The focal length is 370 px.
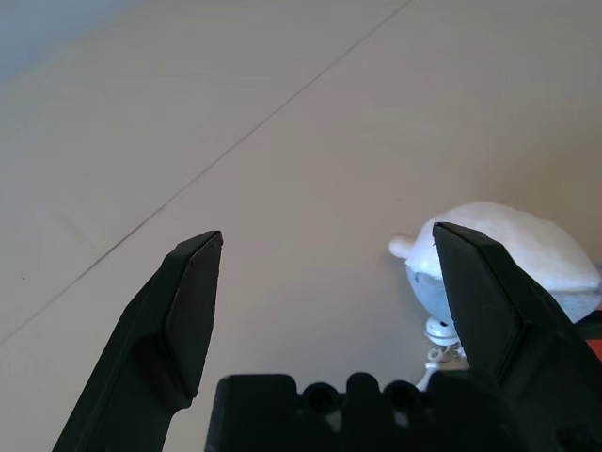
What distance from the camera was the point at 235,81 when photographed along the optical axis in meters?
0.454

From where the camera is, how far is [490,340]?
85 mm

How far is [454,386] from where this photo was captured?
61 millimetres

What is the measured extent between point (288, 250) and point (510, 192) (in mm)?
165

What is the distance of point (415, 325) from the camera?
8.73 inches

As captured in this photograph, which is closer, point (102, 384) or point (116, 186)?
point (102, 384)

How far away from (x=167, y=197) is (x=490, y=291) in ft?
1.026

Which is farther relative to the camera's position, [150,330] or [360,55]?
[360,55]

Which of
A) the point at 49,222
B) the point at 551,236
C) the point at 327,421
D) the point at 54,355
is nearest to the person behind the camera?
the point at 327,421

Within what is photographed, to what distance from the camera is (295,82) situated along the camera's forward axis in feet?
1.384

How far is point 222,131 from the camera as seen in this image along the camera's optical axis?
1.294ft

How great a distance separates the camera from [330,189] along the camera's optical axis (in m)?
0.306

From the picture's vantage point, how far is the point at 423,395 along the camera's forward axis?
0.061 metres

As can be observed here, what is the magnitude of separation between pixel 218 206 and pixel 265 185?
4.5cm

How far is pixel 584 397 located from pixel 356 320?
0.559 ft

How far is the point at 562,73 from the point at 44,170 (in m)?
0.543

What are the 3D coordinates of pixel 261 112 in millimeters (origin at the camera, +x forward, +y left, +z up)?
(399, 42, 123)

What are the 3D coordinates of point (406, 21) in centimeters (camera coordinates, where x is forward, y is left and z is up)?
(45.5, -13.0, 25.3)

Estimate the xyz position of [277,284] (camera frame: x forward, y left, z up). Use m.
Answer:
(0.260, 0.016, -0.040)

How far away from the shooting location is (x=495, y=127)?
1.009ft

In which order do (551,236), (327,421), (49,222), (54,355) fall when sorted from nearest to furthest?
(327,421) → (551,236) → (54,355) → (49,222)

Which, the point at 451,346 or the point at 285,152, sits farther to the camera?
the point at 285,152

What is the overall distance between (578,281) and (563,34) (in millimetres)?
325
